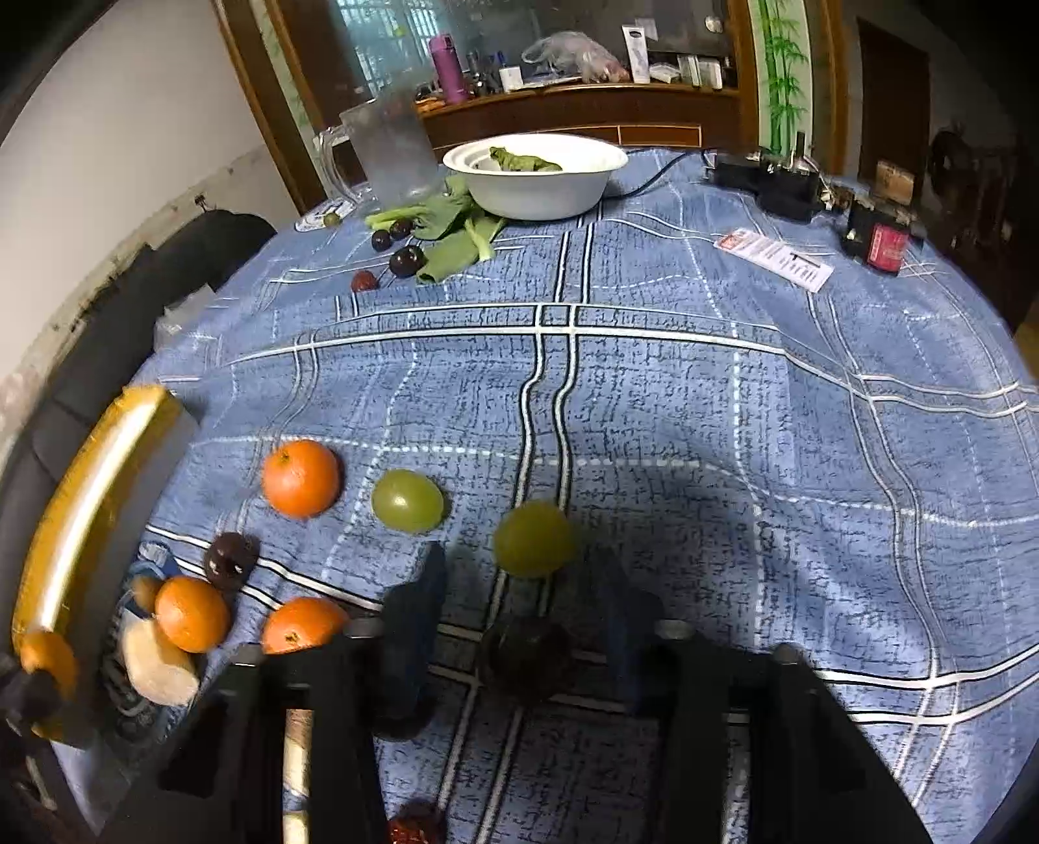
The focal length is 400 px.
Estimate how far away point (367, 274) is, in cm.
27.5
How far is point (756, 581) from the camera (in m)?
0.11
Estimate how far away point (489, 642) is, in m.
0.11
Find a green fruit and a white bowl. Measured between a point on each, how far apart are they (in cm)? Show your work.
Green fruit: pixel (536, 540), depth ~ 11.6 cm
White bowl: pixel (553, 195), depth ~ 25.2 cm
Gap across the image ~ 21.6 cm
Depth gap = 25.2 - 11.6 = 13.6 cm
Straight-line distance = sqrt(gap across the image**2 + depth gap**2) = sqrt(21.6**2 + 13.6**2) = 25.5 cm
